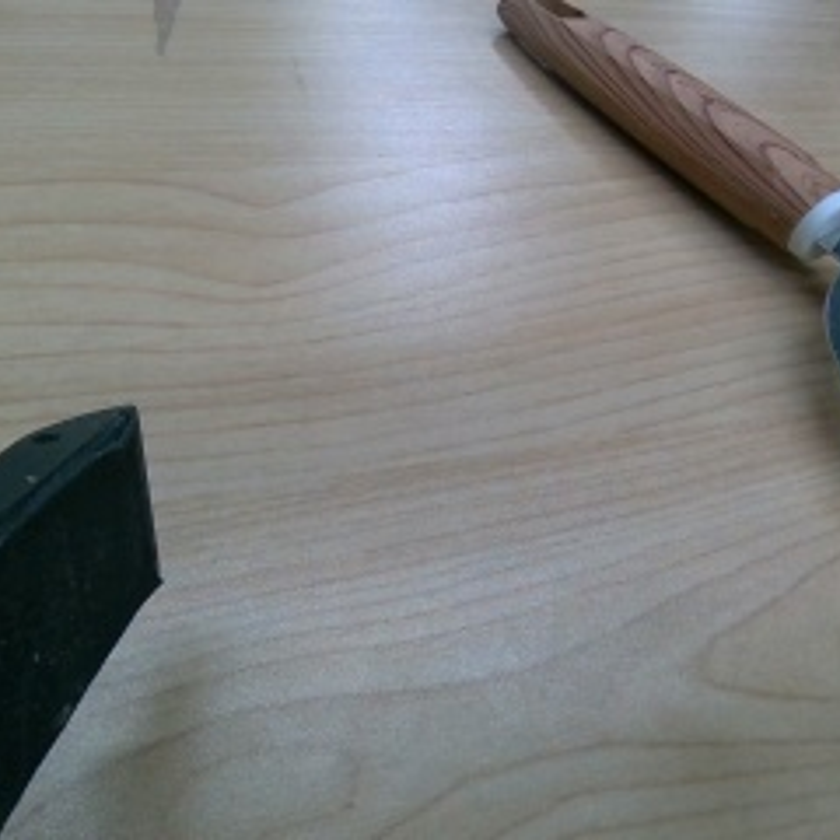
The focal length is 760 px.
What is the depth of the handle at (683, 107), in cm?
17.5
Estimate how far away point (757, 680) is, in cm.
11.6
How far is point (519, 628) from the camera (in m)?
0.12
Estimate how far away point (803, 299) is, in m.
0.17
